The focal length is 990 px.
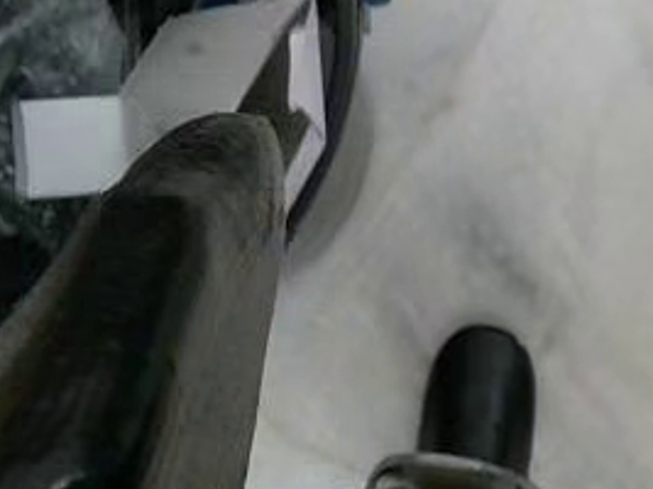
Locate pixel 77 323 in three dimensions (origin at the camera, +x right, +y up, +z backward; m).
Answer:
(-0.015, -0.005, -0.065)

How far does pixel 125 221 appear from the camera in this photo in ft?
0.242

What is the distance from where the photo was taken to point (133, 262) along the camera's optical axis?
0.227 feet

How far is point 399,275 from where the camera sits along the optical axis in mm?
654

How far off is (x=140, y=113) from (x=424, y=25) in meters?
0.283

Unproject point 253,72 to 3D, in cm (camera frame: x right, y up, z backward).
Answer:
(-2.8, 6.6, -37.9)

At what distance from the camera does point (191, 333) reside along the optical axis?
0.222 feet

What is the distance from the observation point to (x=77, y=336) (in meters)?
0.064

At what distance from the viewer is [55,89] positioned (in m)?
0.515

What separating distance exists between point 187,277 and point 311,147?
0.340 m

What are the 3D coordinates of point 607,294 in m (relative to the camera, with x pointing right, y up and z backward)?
(0.177, -0.031, -0.629)

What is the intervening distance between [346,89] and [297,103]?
0.101 feet

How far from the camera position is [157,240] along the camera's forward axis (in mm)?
71

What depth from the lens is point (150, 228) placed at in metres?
0.072

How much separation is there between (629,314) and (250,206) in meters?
0.576

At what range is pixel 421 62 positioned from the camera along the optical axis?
65.1 centimetres

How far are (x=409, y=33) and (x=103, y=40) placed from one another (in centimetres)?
21.6

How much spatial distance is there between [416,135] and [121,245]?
1.933 feet
